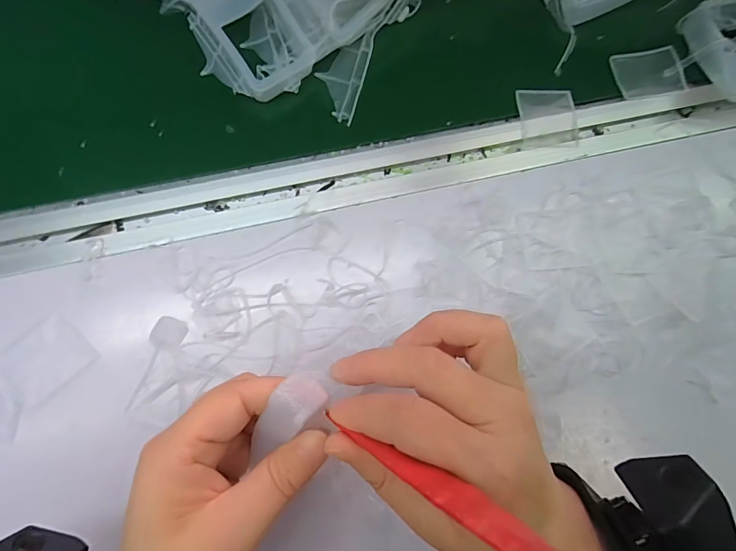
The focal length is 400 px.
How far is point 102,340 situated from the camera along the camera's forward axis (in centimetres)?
25.9

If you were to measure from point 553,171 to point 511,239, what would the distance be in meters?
0.067

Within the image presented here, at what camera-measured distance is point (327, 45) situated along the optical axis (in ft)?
0.959

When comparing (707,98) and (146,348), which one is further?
(707,98)

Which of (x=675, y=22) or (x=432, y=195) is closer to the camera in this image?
(x=432, y=195)

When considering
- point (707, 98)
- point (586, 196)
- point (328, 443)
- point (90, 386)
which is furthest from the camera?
point (707, 98)

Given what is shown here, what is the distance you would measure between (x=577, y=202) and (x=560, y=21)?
6.37 inches

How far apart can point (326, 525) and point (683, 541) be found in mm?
190

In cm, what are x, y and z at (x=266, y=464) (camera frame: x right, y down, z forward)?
(-4.3, 8.0, 16.7)

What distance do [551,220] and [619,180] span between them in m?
0.068

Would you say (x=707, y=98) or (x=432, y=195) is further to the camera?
(x=707, y=98)

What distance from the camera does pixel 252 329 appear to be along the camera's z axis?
0.265 meters

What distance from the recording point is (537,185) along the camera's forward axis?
0.970ft

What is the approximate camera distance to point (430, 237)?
283 millimetres

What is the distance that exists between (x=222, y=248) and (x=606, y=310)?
0.898 feet

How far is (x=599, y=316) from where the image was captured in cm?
27.9

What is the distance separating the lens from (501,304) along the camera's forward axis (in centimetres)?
27.2

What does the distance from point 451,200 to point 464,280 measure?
59 millimetres

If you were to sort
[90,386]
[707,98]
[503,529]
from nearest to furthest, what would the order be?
1. [503,529]
2. [90,386]
3. [707,98]

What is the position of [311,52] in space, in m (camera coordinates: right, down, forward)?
(-0.042, -0.165, 0.291)

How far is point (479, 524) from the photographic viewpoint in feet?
0.381

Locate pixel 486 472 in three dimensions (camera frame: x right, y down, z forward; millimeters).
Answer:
(41, 69, 138)

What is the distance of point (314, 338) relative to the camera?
26.5cm
